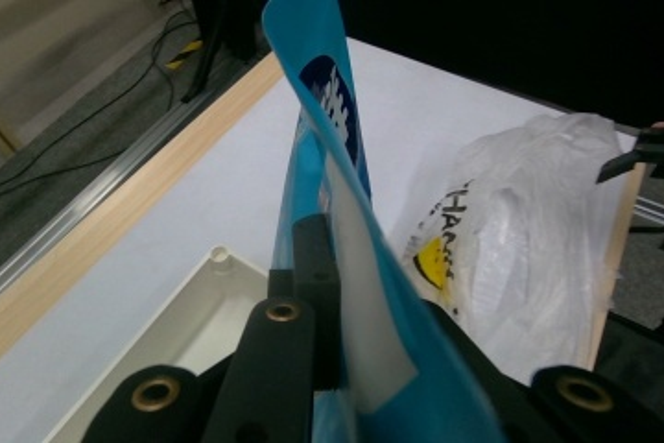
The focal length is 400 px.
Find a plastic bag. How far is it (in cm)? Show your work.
Pixel: (498, 263)
Edges: (412, 236), (588, 251)
Apparent size = sqrt((588 - 412)^2 + (251 - 236)^2) = 177 px
True size: about 19.6 cm
Depth = focal length * true size / apparent size = 400 * 19.6 / 177 = 44.3 cm
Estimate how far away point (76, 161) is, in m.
1.413
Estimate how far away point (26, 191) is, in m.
1.339
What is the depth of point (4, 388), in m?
0.397
